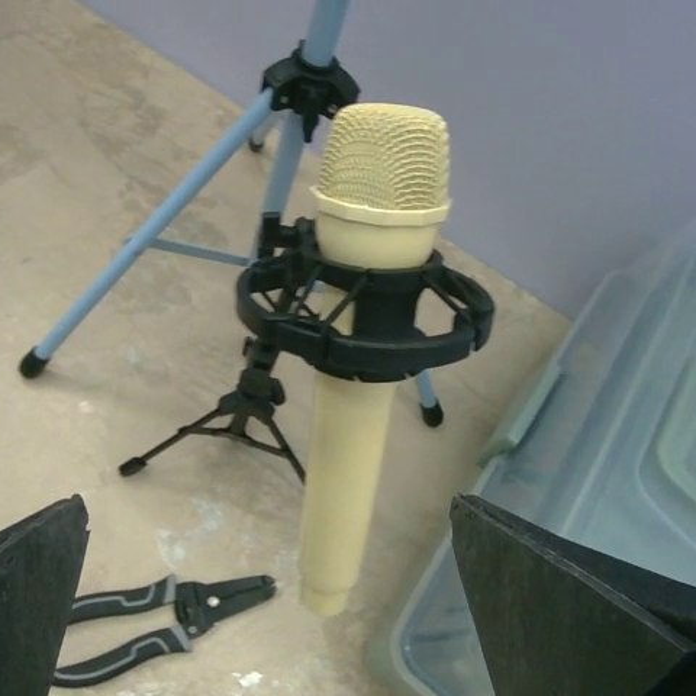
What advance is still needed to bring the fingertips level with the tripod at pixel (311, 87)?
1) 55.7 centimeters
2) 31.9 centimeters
2
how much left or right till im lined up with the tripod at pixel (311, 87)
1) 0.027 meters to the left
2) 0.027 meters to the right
2
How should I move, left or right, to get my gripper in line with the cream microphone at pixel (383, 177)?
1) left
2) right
2
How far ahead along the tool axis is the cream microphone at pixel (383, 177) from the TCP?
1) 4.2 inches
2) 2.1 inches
1
